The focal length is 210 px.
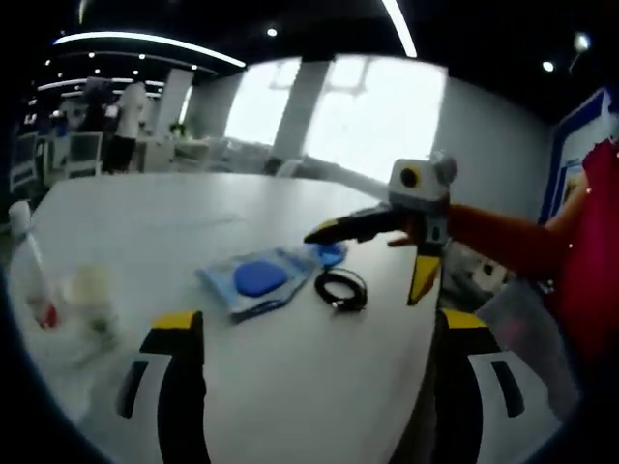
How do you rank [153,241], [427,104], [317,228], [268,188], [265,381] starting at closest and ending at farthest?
[265,381] → [317,228] → [153,241] → [268,188] → [427,104]

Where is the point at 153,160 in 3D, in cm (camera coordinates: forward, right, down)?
(208.2, -230.2, -91.7)

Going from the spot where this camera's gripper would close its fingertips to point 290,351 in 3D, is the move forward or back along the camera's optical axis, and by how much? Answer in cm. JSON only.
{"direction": "forward", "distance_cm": 10.5}

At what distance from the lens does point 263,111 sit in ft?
10.80

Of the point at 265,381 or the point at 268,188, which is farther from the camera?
the point at 268,188

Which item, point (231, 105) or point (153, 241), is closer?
point (153, 241)

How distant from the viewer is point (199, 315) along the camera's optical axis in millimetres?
96

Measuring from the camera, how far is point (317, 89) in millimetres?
2651

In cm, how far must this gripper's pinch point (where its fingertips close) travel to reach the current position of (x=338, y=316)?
22.3

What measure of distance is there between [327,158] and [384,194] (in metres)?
0.96

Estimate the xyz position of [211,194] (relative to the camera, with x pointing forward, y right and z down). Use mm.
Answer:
(691, -398, -118)

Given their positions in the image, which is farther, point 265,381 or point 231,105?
point 231,105

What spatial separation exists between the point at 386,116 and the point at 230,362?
275.1 centimetres

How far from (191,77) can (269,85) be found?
8.917ft

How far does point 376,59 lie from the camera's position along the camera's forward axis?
209.2 centimetres

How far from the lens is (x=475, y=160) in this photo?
1713 millimetres

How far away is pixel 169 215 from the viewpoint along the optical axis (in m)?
0.45

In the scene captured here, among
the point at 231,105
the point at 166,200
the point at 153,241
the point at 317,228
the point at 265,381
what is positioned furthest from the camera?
the point at 231,105

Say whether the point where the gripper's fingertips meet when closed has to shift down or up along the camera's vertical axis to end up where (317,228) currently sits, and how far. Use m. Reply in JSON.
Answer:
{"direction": "up", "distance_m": 0.048}

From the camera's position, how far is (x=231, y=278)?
311 mm

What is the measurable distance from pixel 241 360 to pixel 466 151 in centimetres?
257.3

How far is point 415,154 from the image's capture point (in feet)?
7.00

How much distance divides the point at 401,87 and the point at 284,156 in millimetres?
2061

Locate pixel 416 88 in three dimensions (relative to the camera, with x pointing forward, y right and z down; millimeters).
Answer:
(1930, 1245, -1736)

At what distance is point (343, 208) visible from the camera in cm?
109.4

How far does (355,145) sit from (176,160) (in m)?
2.63

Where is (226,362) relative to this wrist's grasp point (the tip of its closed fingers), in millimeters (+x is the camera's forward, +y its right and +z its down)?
(57, -102, 107)
